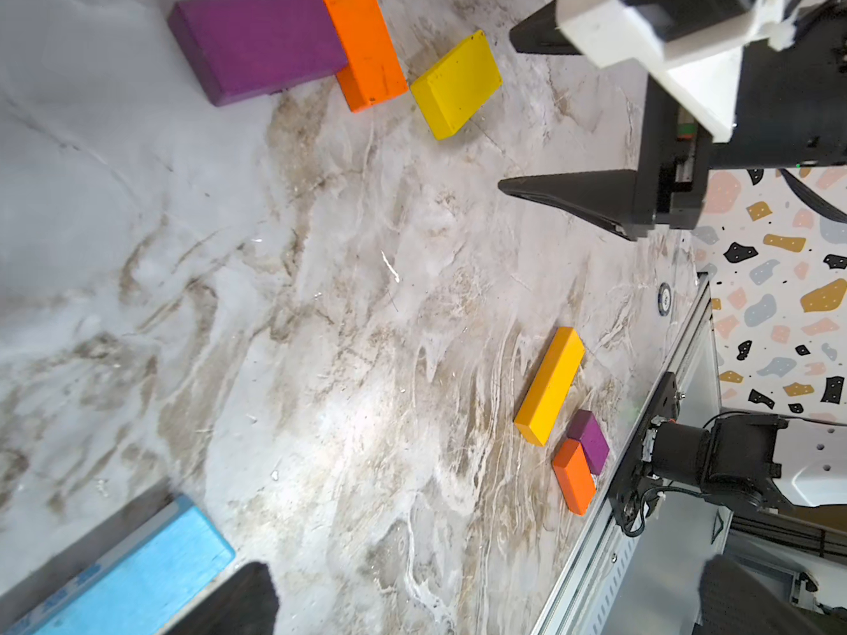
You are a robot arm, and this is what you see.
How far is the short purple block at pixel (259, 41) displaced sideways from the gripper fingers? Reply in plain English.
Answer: Best guess: 86 mm left.
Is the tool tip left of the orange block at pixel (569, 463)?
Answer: Yep.
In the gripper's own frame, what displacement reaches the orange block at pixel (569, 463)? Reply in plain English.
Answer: Move 69 mm right, 164 mm down and 214 mm forward.
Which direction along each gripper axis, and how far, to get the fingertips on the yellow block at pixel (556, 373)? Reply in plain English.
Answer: In the tool frame, the offset from the fingertips to the yellow block at pixel (556, 373) is 54 mm right, 88 mm down and 224 mm forward.
